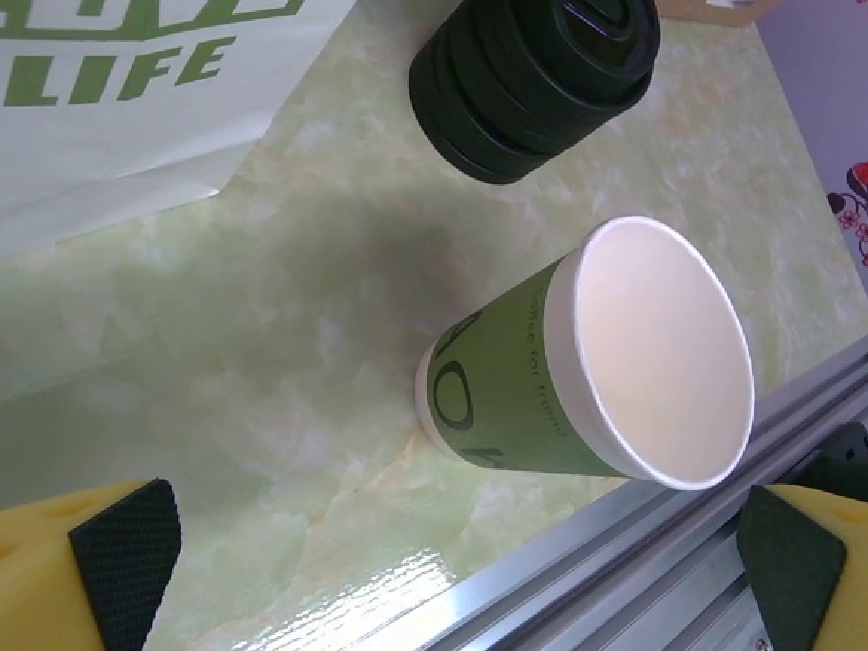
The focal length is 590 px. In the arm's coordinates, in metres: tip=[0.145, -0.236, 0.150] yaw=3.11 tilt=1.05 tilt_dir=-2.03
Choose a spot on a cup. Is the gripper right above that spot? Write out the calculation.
Cup: pixel (584, 367)
Where the gripper would land: (225, 506)
Error right in the image ≈ 0.059 m
Error up in the image ≈ 0.034 m
Image right, in the arm's axes = (cos(yaw), sin(yaw)) = (cos(3.11), sin(3.11)) = (-1.000, 0.032)
Image up, in the arm's axes = (-sin(yaw), cos(yaw)) = (-0.032, -1.000)
Move = error right × image right + error up × image up = 0.059 × (-1.000, 0.032) + 0.034 × (-0.032, -1.000) = (-0.060, -0.032) m
Target = tip + move = (0.145, -0.236) + (-0.060, -0.032) = (0.085, -0.268) m
Distance to move = √((-0.060)² + (-0.032)²) = 0.068 m
Lined up (within 0.02 m)? 0.068 ≥ 0.02, so no
